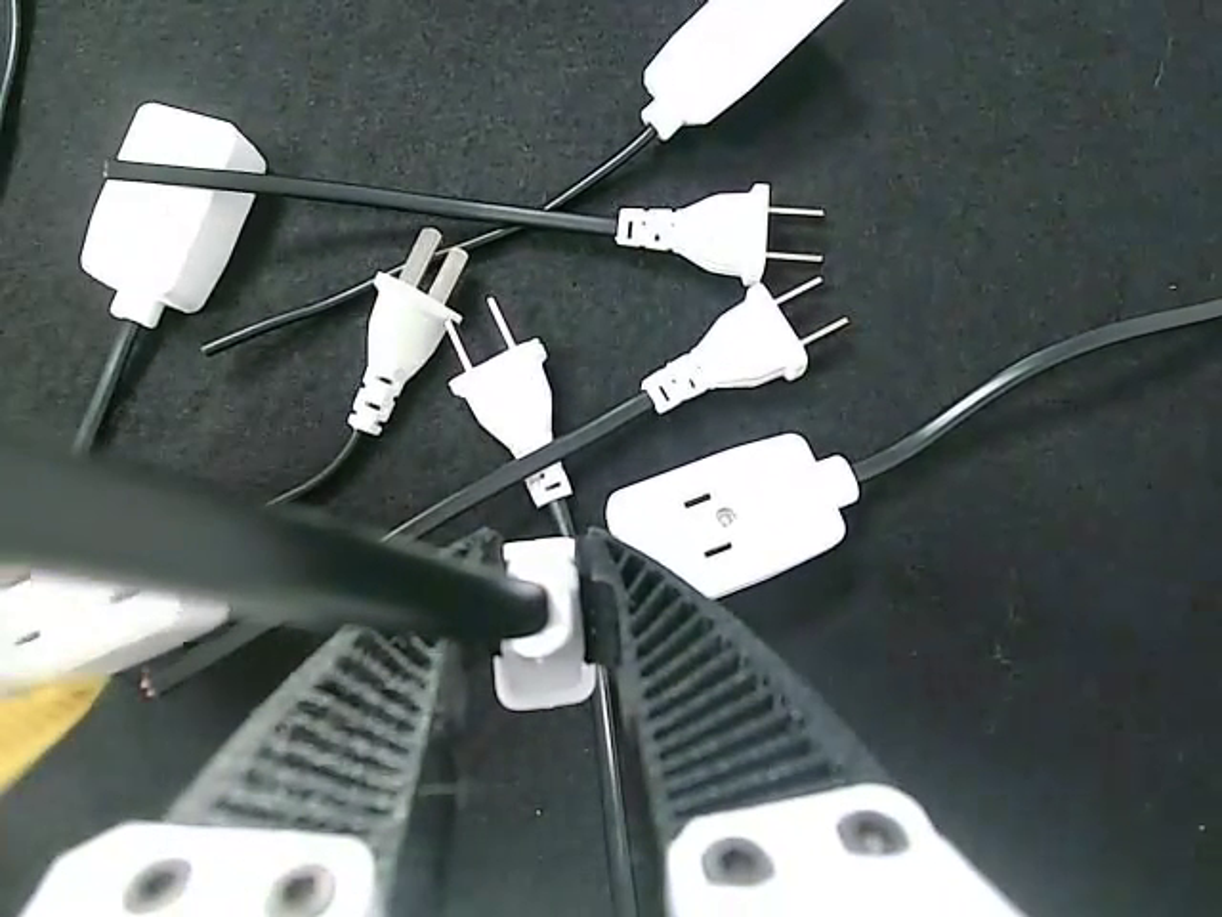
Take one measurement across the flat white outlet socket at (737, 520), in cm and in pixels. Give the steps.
Physical size ≈ 3.0 cm
Edge pixels: (714, 455), (760, 581)
Size in pixels = √((760 − 714)² + (581 − 455)²) = 134 px
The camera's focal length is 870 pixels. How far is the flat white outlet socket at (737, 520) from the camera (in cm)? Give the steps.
Distance from the camera = focal length × physical size ÷ size in pixels = 870 × 3.0 ÷ 134 = 19.5 cm
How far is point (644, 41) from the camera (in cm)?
24.6
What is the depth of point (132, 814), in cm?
20.8
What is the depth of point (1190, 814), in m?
0.191
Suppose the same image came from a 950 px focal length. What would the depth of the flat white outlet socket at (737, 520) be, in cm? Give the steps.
Distance from the camera = focal length × physical size ÷ size in pixels = 950 × 3.0 ÷ 134 = 21.3 cm
